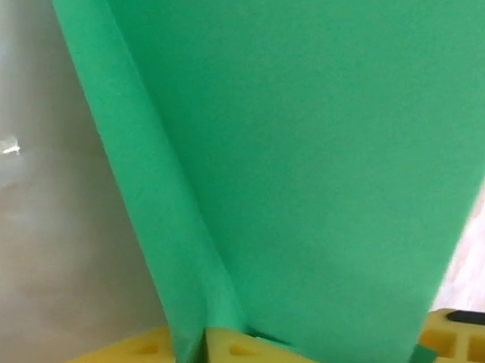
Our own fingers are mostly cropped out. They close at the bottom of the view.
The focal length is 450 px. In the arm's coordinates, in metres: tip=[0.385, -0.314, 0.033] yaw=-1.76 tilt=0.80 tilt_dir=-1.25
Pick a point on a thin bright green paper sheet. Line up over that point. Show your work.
Thin bright green paper sheet: pixel (301, 102)
Going straight down, the gripper lands at: (154, 326)
Offset right in the picture ≈ 0.000 m
Offset up in the picture ≈ 0.050 m
Picture right, in the arm's axes = (cos(yaw), sin(yaw)) = (cos(-1.76), sin(-1.76)) = (-0.188, -0.982)
Picture up, in the arm's axes = (-sin(yaw), cos(yaw)) = (0.982, -0.188)
Move = offset right × picture right + offset up × picture up = 0.000 × (-0.188, -0.982) + 0.050 × (0.982, -0.188) = (0.049, -0.009) m
Target = tip + move = (0.385, -0.314) + (0.049, -0.009) = (0.434, -0.323) m
Length of the move = √(0.049² + (-0.009)²) = 0.050 m
Lined up before moving (within 0.02 m)? 0.050 ≥ 0.02, so no
